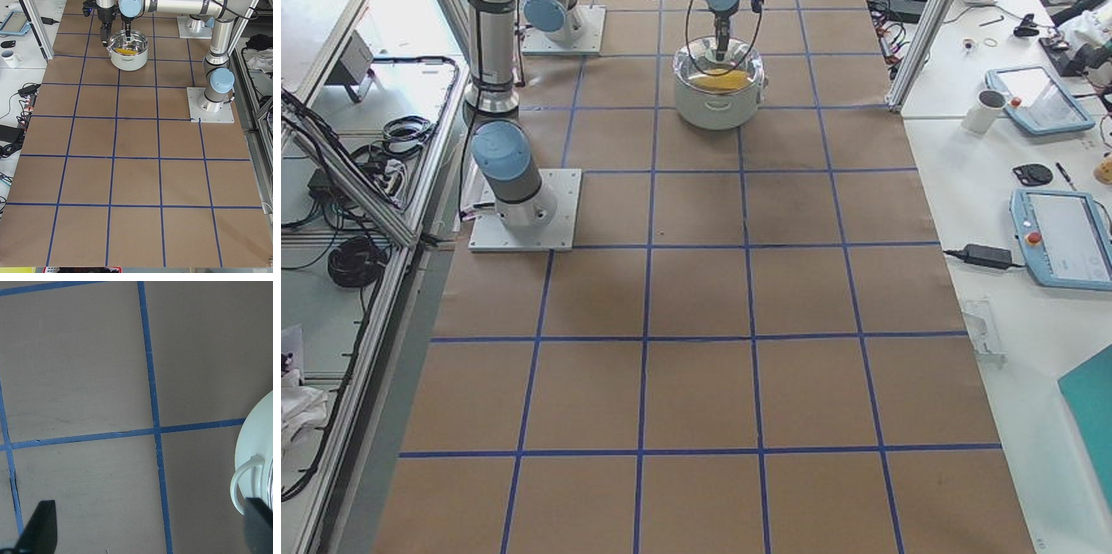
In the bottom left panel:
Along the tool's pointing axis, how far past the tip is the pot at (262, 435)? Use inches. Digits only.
8.5
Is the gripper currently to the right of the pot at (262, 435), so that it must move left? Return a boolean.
false
